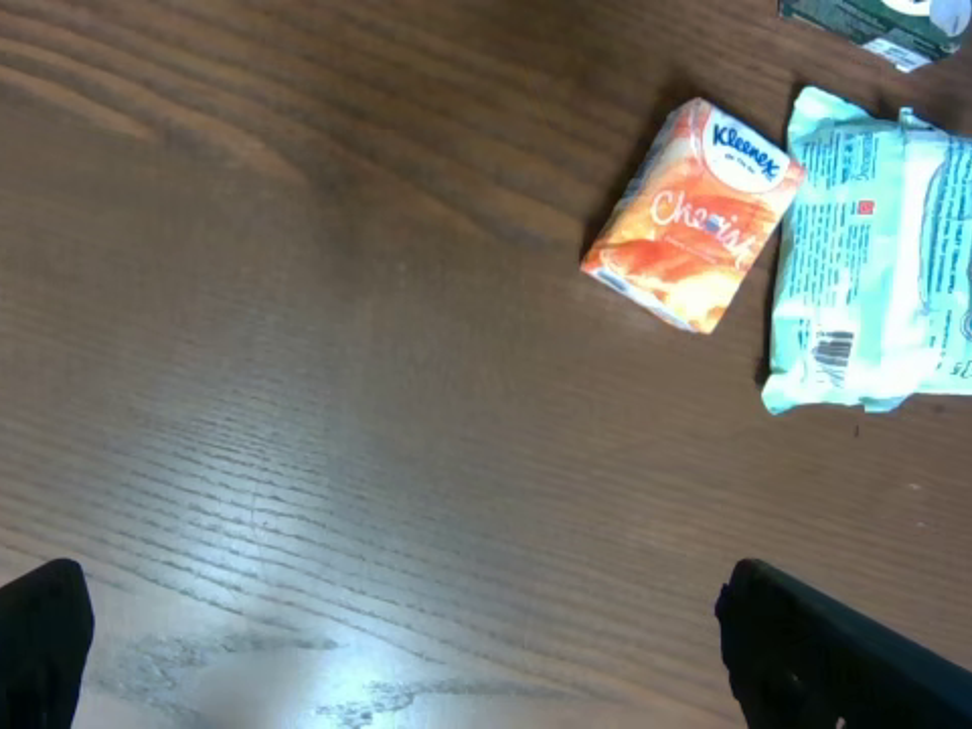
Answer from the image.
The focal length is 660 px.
To face the green box at <910, 31> head-on, the hand should translate 19.5 centimeters right and 7.8 centimeters up.
The green packet at <877, 294> lies roughly 23.9 centimeters from the fingertips.
Compared with the jaws, the orange Kleenex pack at <675, 250> is off to the right.
Looking down the gripper's axis, the fingertips are behind the orange Kleenex pack at <675, 250> by 16.7 centimeters.
The axial distance from the jaws to the green box at <910, 31> is 20.8 centimeters.
In the eye-in-hand camera, the up/down gap between the gripper's aim and the orange Kleenex pack at <675, 250> is 0.4 centimeters up.
